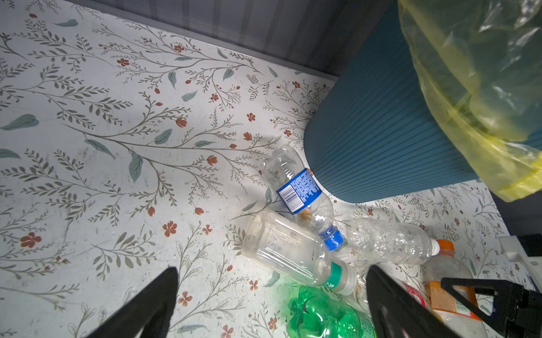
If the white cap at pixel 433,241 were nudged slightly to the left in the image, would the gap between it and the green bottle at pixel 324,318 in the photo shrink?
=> Yes.
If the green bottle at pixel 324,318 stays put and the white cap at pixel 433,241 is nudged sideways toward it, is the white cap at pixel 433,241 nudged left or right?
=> Left.
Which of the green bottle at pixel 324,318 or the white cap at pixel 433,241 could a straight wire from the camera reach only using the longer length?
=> The white cap.
